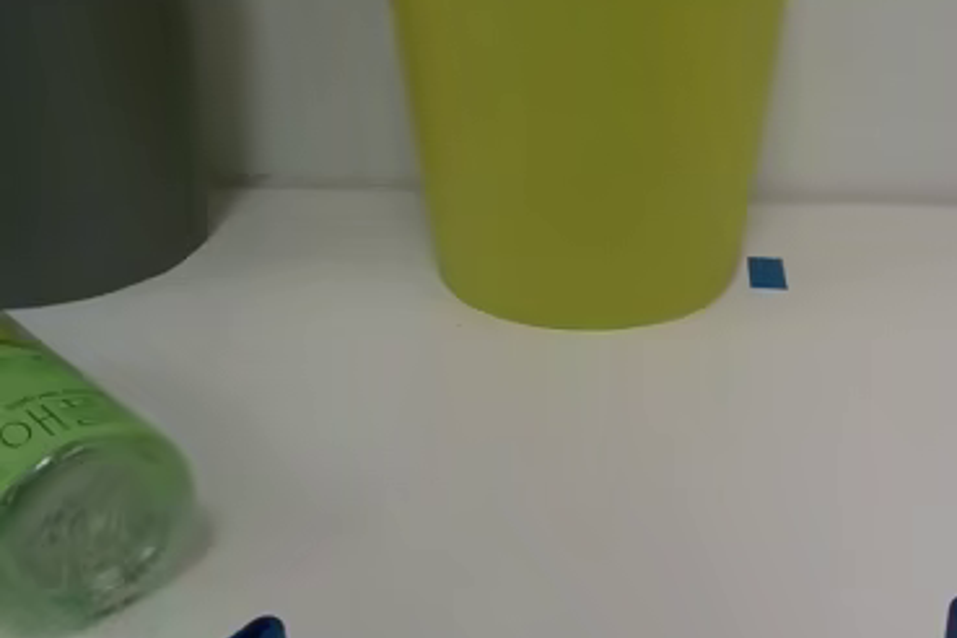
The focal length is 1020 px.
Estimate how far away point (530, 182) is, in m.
0.44
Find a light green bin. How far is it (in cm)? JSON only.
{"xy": [590, 42], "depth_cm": 39.9}
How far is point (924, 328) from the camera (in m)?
0.48
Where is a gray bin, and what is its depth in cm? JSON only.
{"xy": [92, 27], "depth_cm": 44.7}
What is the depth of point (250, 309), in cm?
48.4
